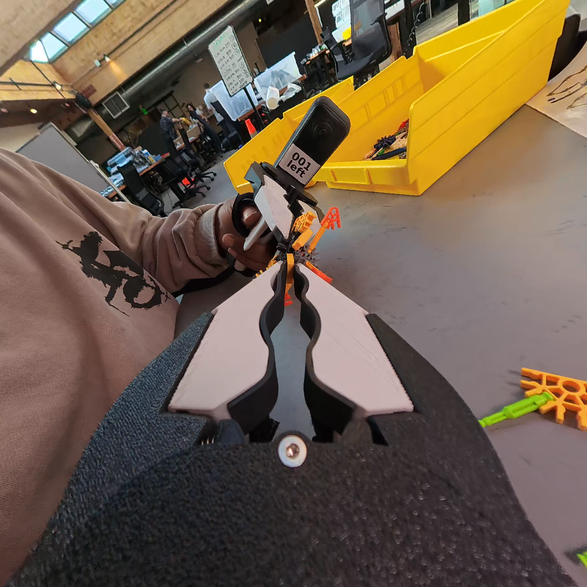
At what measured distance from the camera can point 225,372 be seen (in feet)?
0.241

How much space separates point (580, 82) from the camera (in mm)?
303

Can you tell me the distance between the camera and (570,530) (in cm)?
10.3

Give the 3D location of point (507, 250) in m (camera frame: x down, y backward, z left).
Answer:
(-0.035, -0.202, -0.174)

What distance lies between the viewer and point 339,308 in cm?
9.9

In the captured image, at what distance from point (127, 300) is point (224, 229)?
0.157 m

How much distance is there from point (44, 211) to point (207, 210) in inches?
7.39

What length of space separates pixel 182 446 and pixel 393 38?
472.6 centimetres

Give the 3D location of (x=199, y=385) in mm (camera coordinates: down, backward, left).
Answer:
(26, -69, 26)

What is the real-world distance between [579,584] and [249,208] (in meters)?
0.287

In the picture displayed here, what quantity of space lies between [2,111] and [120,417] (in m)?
7.984

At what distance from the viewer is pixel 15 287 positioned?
0.752 ft

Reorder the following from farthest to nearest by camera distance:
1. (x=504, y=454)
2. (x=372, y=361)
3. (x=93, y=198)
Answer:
(x=93, y=198) > (x=504, y=454) > (x=372, y=361)

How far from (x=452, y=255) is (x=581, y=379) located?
12.2 cm

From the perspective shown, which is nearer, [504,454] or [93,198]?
[504,454]

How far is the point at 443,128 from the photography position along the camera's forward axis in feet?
0.896

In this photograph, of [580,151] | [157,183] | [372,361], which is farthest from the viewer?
[157,183]

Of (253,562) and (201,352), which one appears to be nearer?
(253,562)

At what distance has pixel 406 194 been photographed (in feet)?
1.050

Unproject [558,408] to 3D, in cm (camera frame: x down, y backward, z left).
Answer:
(5.7, -12.4, -13.1)

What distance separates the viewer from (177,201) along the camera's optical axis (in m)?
4.695

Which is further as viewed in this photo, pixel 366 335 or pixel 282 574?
pixel 366 335

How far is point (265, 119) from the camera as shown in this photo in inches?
97.05
